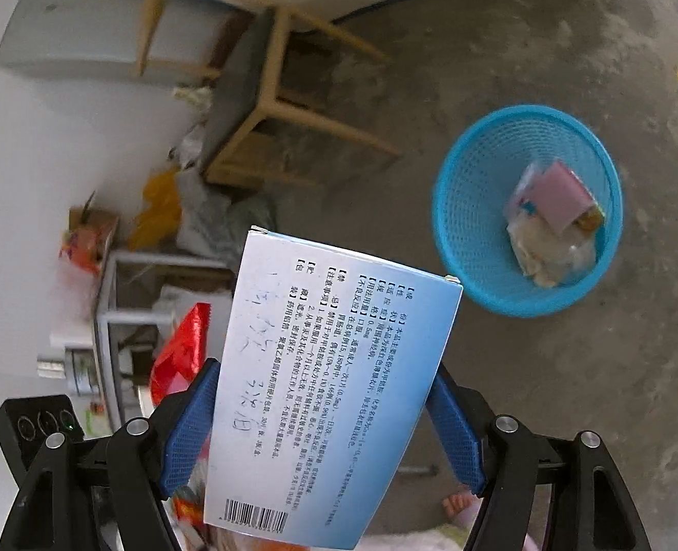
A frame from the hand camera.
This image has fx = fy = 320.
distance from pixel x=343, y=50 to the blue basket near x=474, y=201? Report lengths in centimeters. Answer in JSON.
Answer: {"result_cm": 95.6}
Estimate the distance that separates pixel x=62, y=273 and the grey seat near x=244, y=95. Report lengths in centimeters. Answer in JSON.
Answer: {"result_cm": 85.9}
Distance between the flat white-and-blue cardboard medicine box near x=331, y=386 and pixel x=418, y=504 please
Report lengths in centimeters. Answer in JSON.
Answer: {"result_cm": 75.6}
